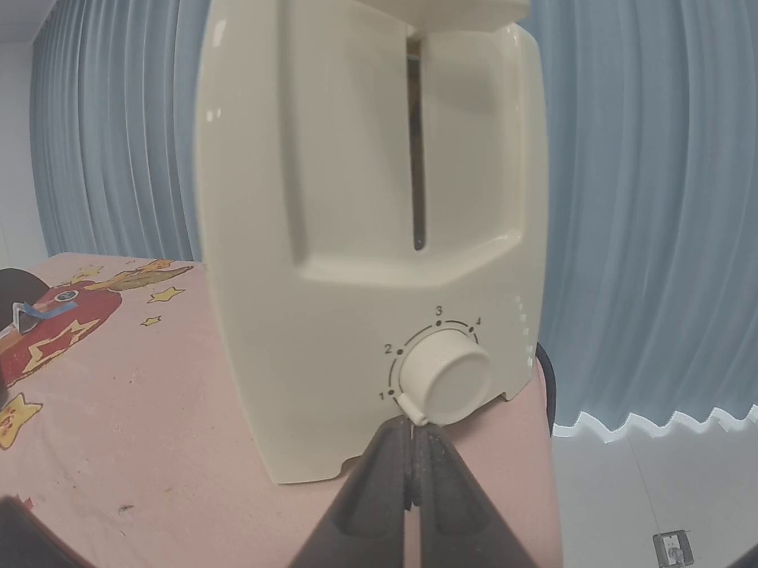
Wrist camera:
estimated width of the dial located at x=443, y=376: 1.3 inches
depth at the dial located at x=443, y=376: 3.3 inches
